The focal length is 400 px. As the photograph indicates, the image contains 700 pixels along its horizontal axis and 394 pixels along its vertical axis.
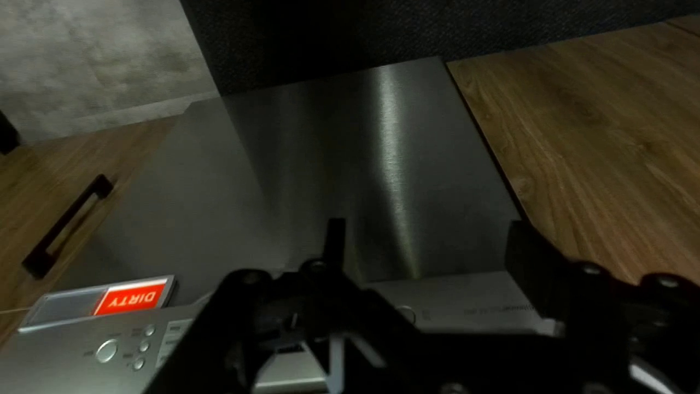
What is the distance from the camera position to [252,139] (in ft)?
2.33

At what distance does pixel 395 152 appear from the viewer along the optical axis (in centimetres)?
59.7

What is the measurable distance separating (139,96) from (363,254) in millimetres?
834

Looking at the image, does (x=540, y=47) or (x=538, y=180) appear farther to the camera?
(x=540, y=47)

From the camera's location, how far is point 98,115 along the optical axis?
1027 millimetres

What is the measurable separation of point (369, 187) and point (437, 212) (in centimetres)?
10.4

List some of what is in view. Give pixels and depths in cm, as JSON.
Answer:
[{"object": "round button", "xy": [107, 351], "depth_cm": 39.4}]

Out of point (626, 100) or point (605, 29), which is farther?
point (605, 29)

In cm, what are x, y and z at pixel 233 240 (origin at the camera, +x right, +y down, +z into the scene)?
(-14.9, 5.2, 50.3)

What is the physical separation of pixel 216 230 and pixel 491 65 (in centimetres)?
63.6

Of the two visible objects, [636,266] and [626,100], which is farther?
[626,100]

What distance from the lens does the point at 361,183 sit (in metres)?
0.55

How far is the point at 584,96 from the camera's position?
65.5cm

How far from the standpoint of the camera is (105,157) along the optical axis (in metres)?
0.81

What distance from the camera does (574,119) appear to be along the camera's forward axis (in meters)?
0.61

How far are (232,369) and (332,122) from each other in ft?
2.13

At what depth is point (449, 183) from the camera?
0.52m

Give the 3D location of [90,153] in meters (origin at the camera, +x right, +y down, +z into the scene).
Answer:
(-0.549, -0.095, 0.841)
